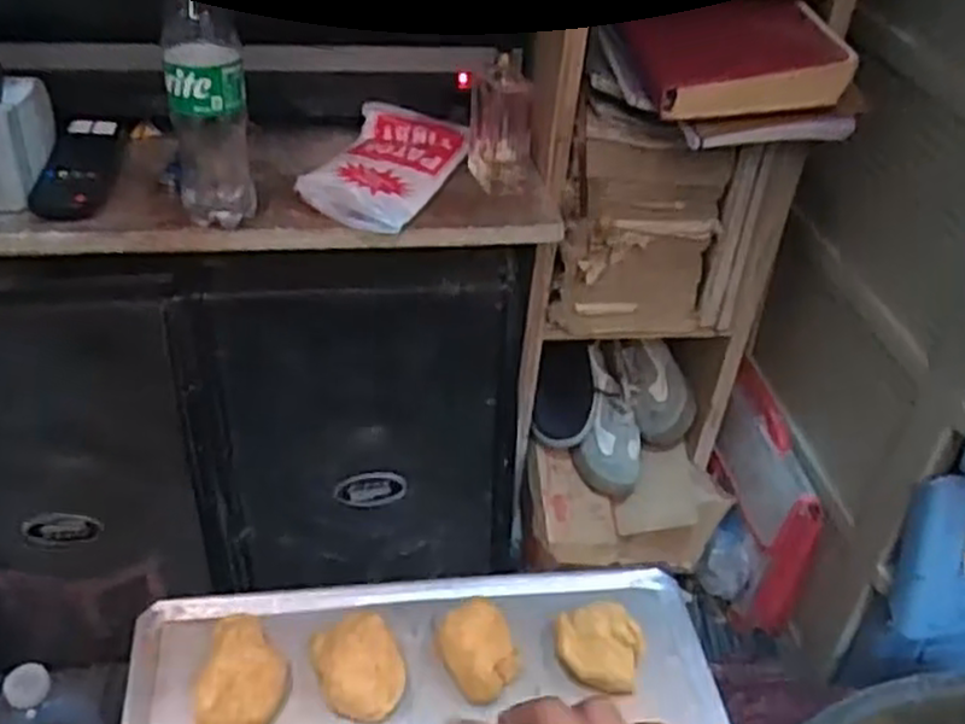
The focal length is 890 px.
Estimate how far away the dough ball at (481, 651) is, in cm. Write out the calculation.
Opposite edges: (451, 609), (496, 699)
Real size ~ 5.8 cm
Apparent size = sqrt((496 - 451)**2 + (699 - 609)**2) = 101 px
Distance from the camera = focal length * real size / apparent size = 890 * 5.8 / 101 = 51.1 cm
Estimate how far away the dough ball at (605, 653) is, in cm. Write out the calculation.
Opposite edges: (605, 601), (605, 693)
Real size ~ 5.3 cm
Apparent size = 693 - 601 = 92 px
Distance from the camera = focal length * real size / apparent size = 890 * 5.3 / 92 = 51.3 cm
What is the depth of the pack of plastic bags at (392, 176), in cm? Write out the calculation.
Opposite edges: (429, 116), (335, 221)
Real size ~ 11.8 cm
Apparent size = sqrt((429 - 335)**2 + (221 - 116)**2) = 141 px
Distance from the camera = focal length * real size / apparent size = 890 * 11.8 / 141 = 74.5 cm
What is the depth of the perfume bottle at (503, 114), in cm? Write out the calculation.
Opposite edges: (505, 52), (500, 186)
Real size ~ 11.2 cm
Apparent size = sqrt((505 - 500)**2 + (186 - 52)**2) = 134 px
Distance from the camera = focal length * real size / apparent size = 890 * 11.2 / 134 = 74.4 cm
